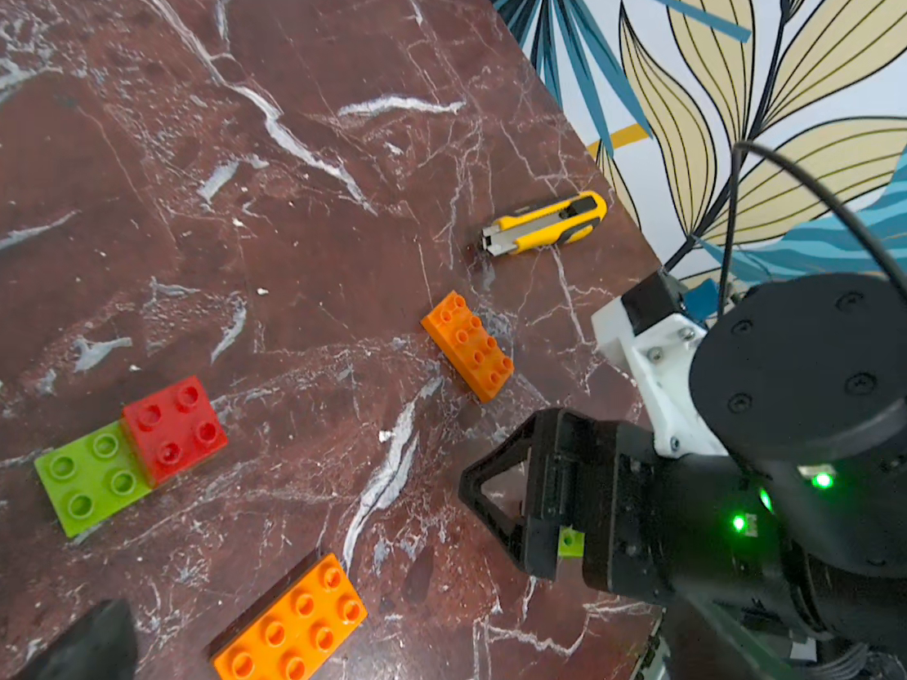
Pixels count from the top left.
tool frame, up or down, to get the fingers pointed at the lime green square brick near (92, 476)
down
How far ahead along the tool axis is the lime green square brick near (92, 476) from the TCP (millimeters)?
107 millimeters
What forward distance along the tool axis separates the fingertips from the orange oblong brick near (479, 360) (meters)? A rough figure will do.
0.23 meters
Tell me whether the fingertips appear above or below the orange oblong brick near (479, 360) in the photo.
below
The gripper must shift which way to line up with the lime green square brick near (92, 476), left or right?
left
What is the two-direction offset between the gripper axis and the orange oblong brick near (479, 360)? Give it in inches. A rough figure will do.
2 inches right, then 4 inches down
